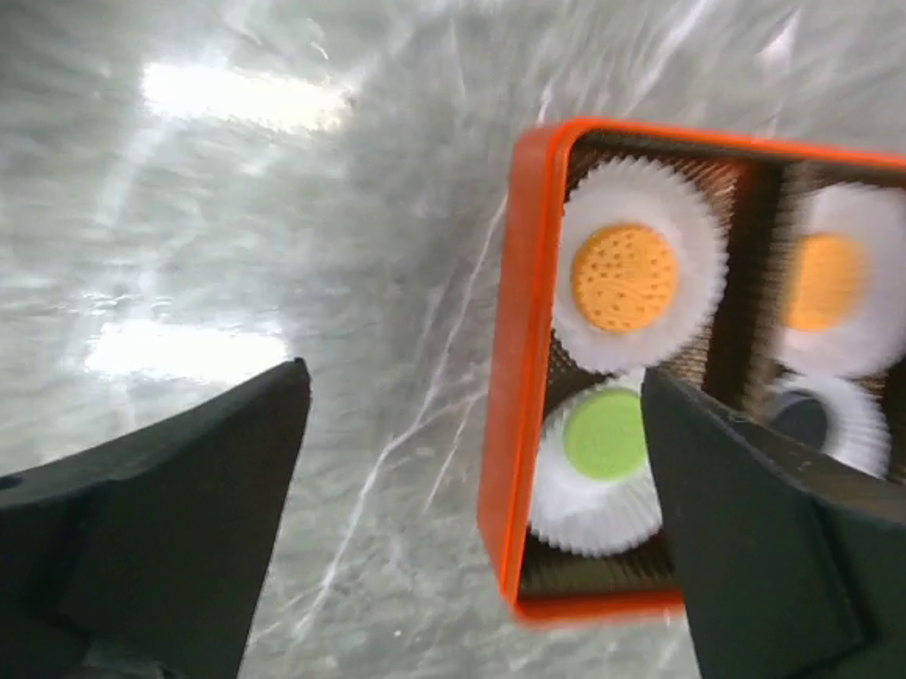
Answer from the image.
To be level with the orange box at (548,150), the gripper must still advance 9 centimetres.
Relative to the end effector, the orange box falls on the right.
